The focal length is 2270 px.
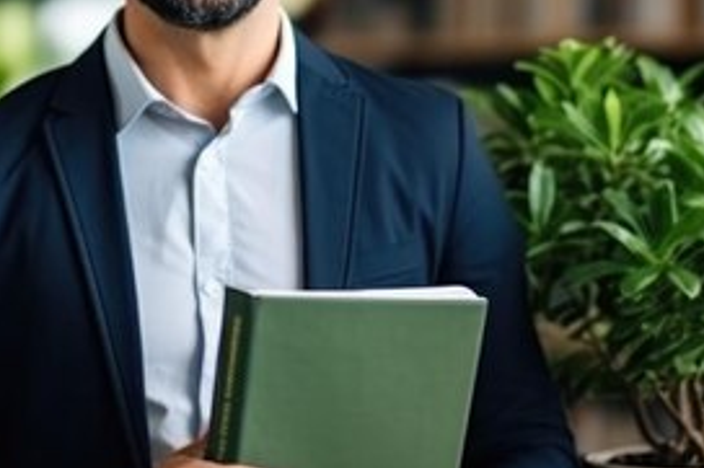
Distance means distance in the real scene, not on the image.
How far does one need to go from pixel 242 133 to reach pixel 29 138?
198 millimetres

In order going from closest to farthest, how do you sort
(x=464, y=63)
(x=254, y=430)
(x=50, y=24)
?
(x=254, y=430), (x=464, y=63), (x=50, y=24)

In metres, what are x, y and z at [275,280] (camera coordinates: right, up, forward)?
(-0.07, -0.04, 2.08)

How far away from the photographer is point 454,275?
212 cm

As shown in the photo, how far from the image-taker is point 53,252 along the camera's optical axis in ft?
6.71

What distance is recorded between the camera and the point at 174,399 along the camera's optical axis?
2.05 meters

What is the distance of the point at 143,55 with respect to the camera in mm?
2127

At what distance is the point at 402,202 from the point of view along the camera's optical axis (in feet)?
6.91

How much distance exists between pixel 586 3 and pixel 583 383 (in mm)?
5046

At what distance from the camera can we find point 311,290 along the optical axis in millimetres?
1986

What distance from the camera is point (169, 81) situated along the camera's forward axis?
212cm

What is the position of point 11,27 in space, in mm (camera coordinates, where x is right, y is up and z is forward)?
(-2088, 1272, 13841)

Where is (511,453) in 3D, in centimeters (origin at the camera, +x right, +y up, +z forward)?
(15, -20, 211)

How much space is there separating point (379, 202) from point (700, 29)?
5.00 metres

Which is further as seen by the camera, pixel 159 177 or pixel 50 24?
pixel 50 24

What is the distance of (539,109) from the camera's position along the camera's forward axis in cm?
240

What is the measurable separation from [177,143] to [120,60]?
10 centimetres

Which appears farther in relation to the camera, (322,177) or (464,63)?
(464,63)

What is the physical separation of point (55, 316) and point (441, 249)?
37 centimetres

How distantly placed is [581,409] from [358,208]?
4.93 metres

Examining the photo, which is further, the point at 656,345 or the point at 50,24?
the point at 50,24

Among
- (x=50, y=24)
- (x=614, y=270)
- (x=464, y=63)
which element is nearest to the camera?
(x=614, y=270)

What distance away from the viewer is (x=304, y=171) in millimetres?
2083
